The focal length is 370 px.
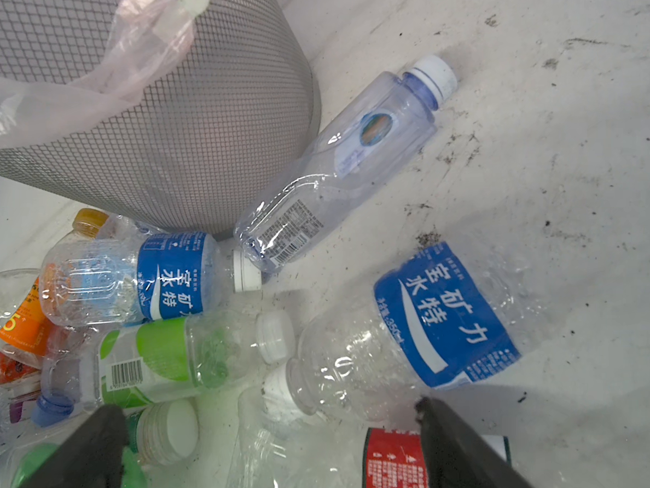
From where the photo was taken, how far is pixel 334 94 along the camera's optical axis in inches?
12.99

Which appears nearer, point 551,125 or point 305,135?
point 551,125

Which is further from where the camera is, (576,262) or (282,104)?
(282,104)

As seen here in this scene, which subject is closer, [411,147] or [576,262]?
[576,262]

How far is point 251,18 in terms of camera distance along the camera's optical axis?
0.213m

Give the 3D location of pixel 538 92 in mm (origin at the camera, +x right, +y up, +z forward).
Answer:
(140, 97, 266)

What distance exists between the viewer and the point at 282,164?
0.955 ft

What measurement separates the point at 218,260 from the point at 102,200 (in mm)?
95

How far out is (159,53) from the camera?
0.494 feet

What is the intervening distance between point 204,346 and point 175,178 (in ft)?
0.366

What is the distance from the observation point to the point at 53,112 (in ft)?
0.427

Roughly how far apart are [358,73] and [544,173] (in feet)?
0.534

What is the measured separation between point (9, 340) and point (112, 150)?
242mm

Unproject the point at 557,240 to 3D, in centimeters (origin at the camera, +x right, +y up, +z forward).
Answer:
(13.3, 0.4, 24.1)

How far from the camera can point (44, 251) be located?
0.446 meters

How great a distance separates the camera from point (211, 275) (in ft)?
0.893

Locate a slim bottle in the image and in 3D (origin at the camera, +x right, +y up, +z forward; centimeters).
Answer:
(340,164), at (0.8, 5.2, 25.3)

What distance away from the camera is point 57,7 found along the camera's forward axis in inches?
4.58
